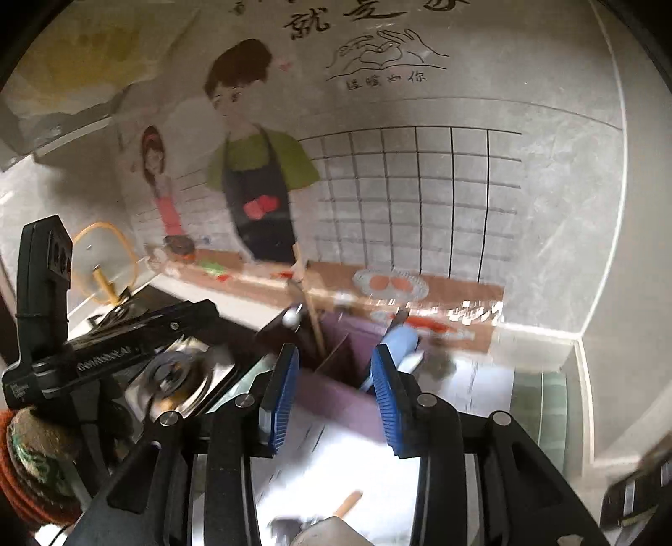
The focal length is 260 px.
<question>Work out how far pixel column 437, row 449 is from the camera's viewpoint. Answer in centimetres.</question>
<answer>5.4 cm.</answer>
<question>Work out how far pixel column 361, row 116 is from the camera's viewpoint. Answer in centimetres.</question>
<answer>26.0 cm.</answer>
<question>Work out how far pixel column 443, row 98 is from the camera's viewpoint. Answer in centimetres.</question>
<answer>20.4 cm.</answer>
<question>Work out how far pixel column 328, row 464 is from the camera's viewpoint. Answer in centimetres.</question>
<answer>25.1 cm.</answer>
